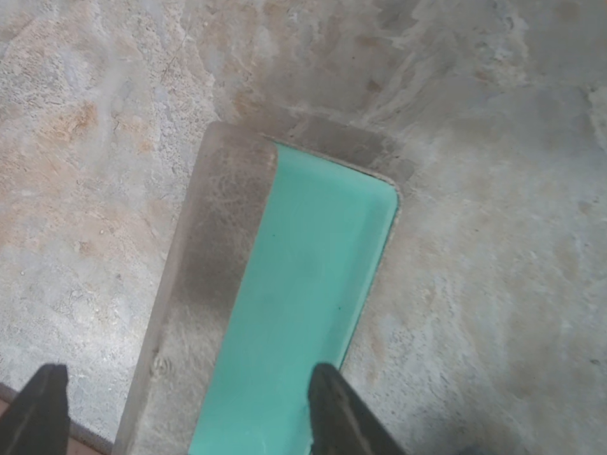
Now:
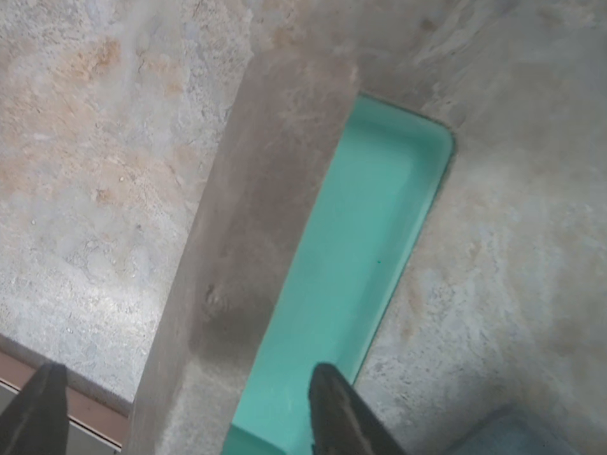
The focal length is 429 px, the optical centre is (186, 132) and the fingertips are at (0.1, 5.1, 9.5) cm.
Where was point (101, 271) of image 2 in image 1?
[85, 319]
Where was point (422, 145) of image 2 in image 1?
[372, 198]
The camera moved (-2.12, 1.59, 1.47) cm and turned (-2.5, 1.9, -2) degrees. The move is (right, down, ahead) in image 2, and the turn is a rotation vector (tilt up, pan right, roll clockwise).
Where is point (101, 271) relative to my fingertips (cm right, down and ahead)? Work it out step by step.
Same point in image 1: (85, 319)
Lens distortion: small
Without the rotation = (85, 319) rotated by (2.5, -1.9, 2) degrees = (66, 295)
Shift in x = 66 - 101 = -35 px
Pixels from centre = 66 - 186 = -120 px
Depth = (focal length × move right - pixels from centre × move ahead) / shift = (429 × (-2.12) - (-120) × 1.47) / (-35) = (-909.48 - (-176.4)) / (-35) = -733.08 / (-35) = 20.9 cm
Right of the camera ≈ -4.1 cm
Down from the camera ≈ 6.3 cm
From the fingertips = (right, down, depth) - fingertips = (-4.1, 6.3, 20.9) - (0.1, 5.1, 9.5) = (-4.2, 1.2, 11.4) cm
Would the fingertips close on that exact spot? no
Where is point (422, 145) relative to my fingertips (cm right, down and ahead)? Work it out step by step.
Same point in image 1: (372, 198)
Lens distortion: small
Without the rotation = (372, 198) rotated by (2.5, -1.9, 2) degrees = (352, 184)
Shift in x = 352 - 422 = -70 px
Pixels from centre = 352 - 186 = 166 px
Depth = (focal length × move right - pixels from centre × move ahead) / shift = (429 × (-2.12) - 166 × 1.47) / (-70) = (-909.48 - 244.02) / (-70) = -1153.5 / (-70) = 16.5 cm
Right of the camera = (x - centre x) × depth / focal length = (422 - 186) × 16.5 / 429 = 9.1 cm
Down from the camera = (y - centre y) × depth / focal length = (145 - 132) × 16.5 / 429 = 0.5 cm
From the fingertips = (right, down, depth) - fingertips = (9.1, 0.5, 16.5) - (0.1, 5.1, 9.5) = (9.0, -4.6, 7.0) cm
Would the fingertips close on that exact spot? no
